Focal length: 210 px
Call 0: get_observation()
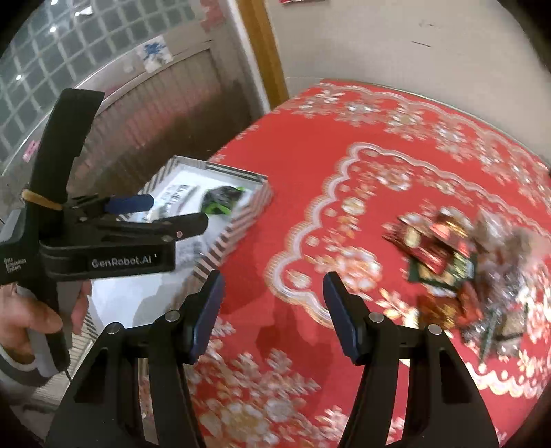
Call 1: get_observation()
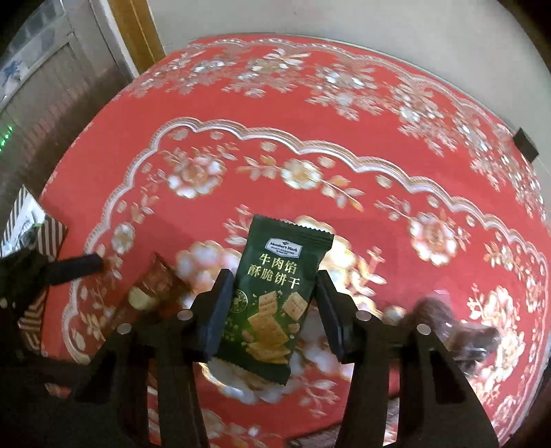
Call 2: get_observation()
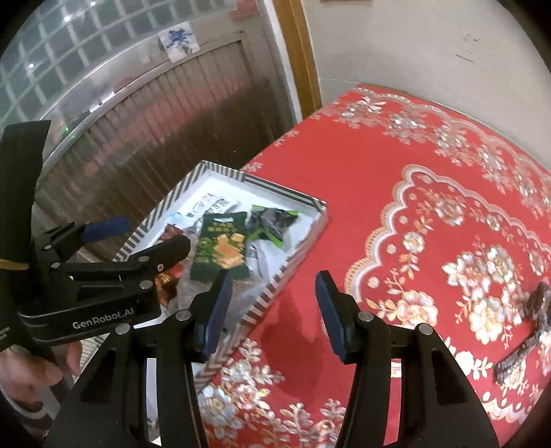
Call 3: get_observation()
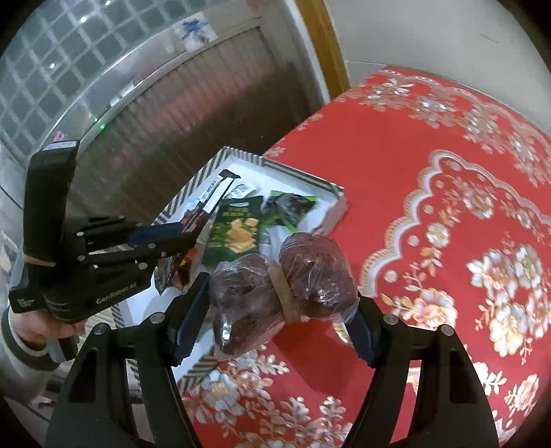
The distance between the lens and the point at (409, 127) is 25.6 cm.
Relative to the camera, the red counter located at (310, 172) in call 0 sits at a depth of 30.1 cm.
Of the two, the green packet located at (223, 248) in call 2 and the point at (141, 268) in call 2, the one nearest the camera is the point at (141, 268) in call 2.
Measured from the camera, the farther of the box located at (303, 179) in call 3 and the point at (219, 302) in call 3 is the box located at (303, 179) in call 3.
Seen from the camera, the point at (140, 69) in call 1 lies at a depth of 39.7 cm.
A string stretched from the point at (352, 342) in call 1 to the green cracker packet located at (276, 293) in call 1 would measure 5.3 cm.
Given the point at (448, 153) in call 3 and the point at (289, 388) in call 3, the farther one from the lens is the point at (448, 153) in call 3.
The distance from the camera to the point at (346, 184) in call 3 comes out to 24.6 cm.
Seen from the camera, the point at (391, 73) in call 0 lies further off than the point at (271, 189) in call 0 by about 13.1 cm.
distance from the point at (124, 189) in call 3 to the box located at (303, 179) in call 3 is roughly 39.4 cm
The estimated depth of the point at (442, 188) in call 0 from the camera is 22.9 cm.
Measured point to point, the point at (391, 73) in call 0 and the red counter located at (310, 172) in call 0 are 45.1 cm apart.
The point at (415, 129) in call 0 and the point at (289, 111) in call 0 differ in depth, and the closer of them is the point at (415, 129) in call 0.
